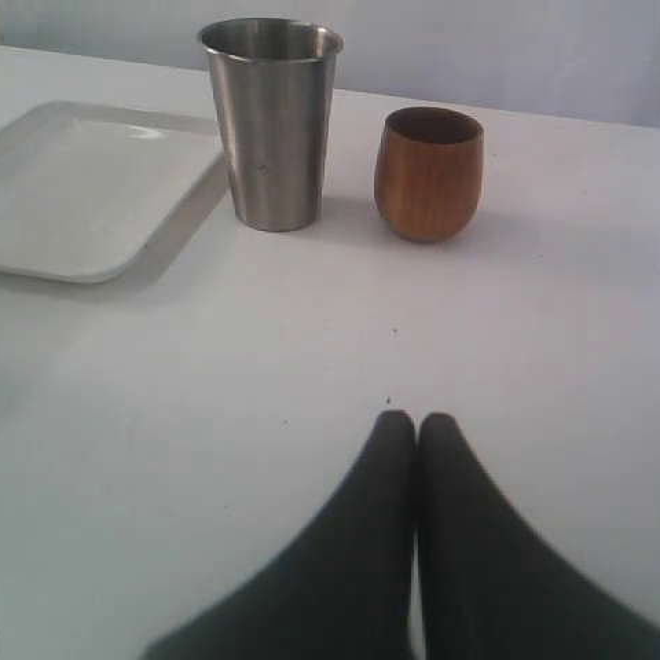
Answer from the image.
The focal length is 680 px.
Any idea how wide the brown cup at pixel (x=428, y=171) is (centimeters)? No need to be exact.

Around 8cm, I'd say.

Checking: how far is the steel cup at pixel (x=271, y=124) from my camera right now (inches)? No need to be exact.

17in or so.

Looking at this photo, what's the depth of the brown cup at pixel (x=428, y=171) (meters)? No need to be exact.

I'd estimate 0.45m.

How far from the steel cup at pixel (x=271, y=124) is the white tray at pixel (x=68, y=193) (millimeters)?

Estimated: 189mm.

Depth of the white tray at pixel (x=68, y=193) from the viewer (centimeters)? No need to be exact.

About 51cm from the camera.

